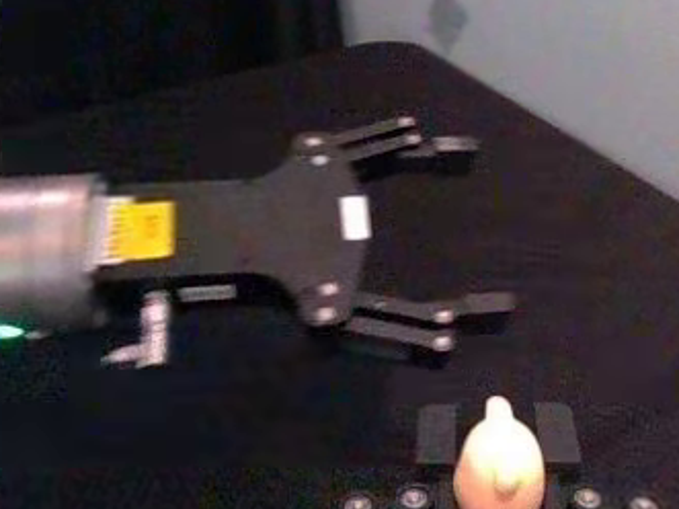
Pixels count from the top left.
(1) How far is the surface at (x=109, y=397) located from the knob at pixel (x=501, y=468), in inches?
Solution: 13.3 in
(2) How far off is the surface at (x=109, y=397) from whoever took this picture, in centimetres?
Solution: 44.2 cm
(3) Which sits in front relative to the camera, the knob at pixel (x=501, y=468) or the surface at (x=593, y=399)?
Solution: the knob at pixel (x=501, y=468)
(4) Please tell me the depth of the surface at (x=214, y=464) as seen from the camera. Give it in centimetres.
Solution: 39.6 cm
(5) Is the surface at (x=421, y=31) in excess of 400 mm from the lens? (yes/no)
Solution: yes
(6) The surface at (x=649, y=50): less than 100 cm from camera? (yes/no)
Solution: yes
